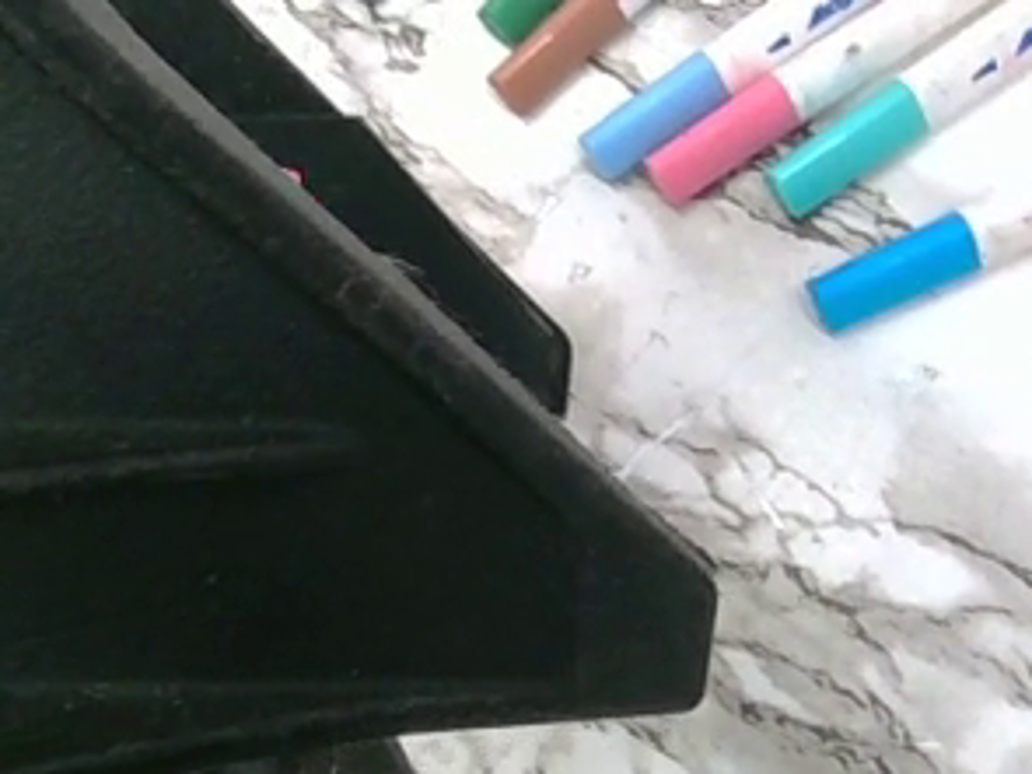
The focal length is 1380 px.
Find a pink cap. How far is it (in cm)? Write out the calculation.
Position in the image: (760, 117)
Edge pixels: (659, 184), (789, 95)
Span in pixels = √((789 − 659)² + (184 − 95)²) = 158 px
Actual span ≈ 3.0 cm
Distance = focal length × actual span ÷ span in pixels = 1380 × 3.0 ÷ 158 = 26.2 cm
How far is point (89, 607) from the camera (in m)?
0.104
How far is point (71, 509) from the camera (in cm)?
10.1
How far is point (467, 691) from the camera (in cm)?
11.0
